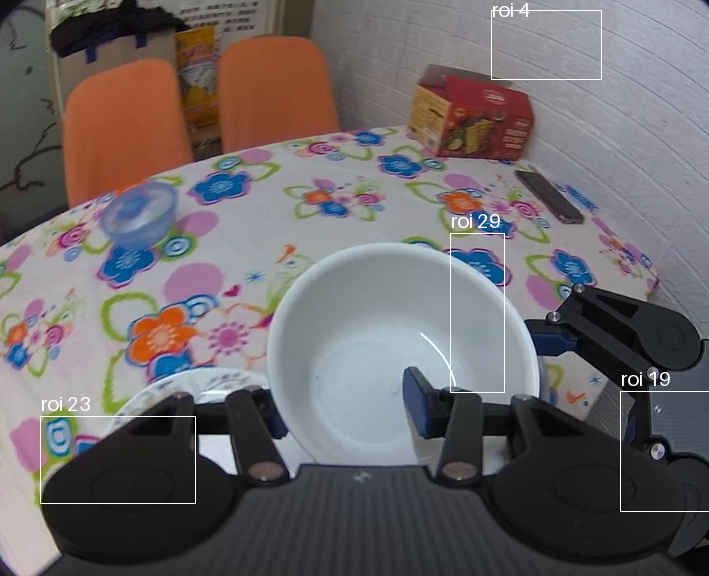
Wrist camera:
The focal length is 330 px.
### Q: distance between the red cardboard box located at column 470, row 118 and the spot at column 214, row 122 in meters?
Measured in 3D, the distance from the red cardboard box located at column 470, row 118 to the spot at column 214, row 122 is 0.978 m.

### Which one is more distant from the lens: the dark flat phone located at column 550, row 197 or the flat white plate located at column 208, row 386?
Between the dark flat phone located at column 550, row 197 and the flat white plate located at column 208, row 386, the object deeper in the scene is the dark flat phone.

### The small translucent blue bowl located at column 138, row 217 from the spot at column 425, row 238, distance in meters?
From the small translucent blue bowl located at column 138, row 217 to the spot at column 425, row 238 it is 0.347 m.

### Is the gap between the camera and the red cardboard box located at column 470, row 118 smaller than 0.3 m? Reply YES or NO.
NO

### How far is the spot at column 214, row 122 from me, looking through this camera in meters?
In this image, the depth of the spot at column 214, row 122 is roughly 1.027 m.

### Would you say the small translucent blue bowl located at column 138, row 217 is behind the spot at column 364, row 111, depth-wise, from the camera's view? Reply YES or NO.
NO

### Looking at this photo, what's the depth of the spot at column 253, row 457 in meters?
The image puts the spot at column 253, row 457 at a depth of 0.063 m.

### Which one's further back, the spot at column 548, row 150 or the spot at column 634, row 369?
For the spot at column 548, row 150 versus the spot at column 634, row 369, the deeper object is the spot at column 548, row 150.

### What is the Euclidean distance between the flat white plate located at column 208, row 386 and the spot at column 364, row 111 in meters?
The segment joining the flat white plate located at column 208, row 386 and the spot at column 364, row 111 has a length of 1.090 m.

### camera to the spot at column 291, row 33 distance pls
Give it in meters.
In this image, the depth of the spot at column 291, row 33 is roughly 1.046 m.

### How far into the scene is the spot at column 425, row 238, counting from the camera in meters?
The spot at column 425, row 238 lies at roughly 0.390 m from the camera.

